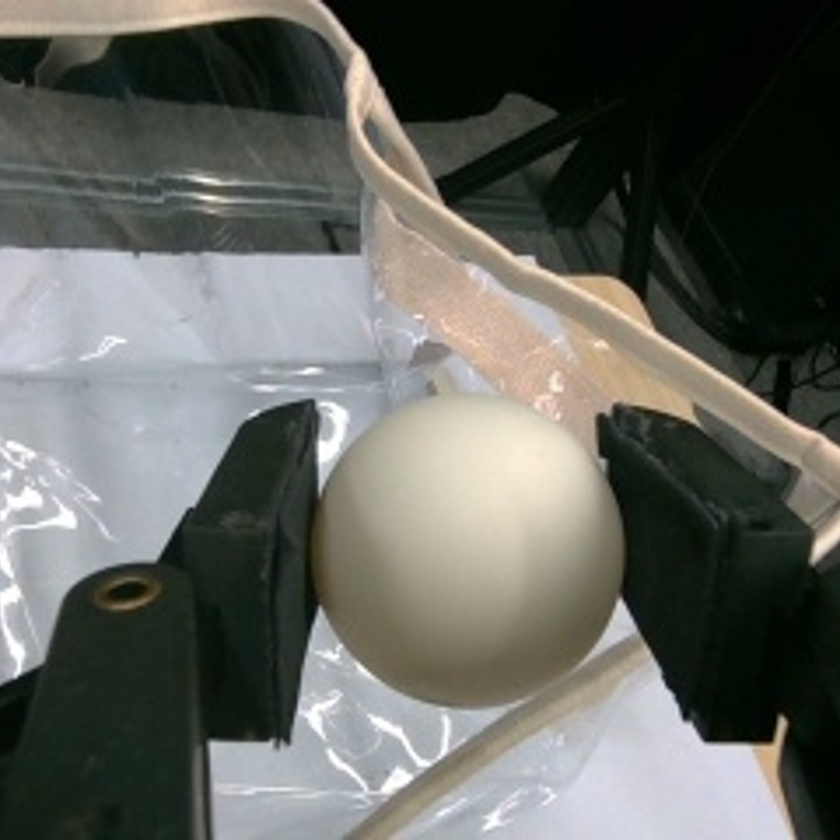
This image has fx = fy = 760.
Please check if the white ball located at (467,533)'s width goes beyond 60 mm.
no
